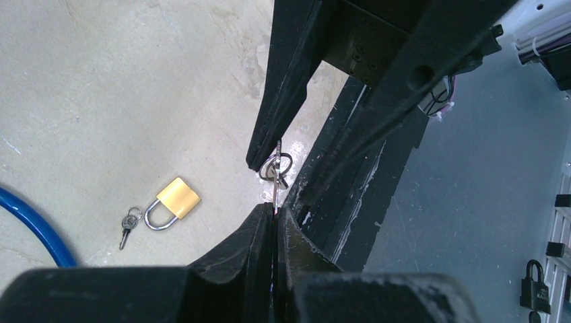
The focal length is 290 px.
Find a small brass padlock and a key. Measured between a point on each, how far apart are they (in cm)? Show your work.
Small brass padlock: pixel (177, 196), depth ≈ 30.8 cm
Key: pixel (129, 222), depth ≈ 29.4 cm
Offset in the image plane ≈ 5.1 cm
Depth offset = 30.8 − 29.4 = 1.4 cm
Total distance = √(offset in the image plane² + depth offset²) = √(5.1² + 1.4²) = 5.3 cm
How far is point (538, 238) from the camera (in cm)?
57.8
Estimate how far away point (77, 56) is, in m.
0.295
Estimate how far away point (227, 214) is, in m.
0.339
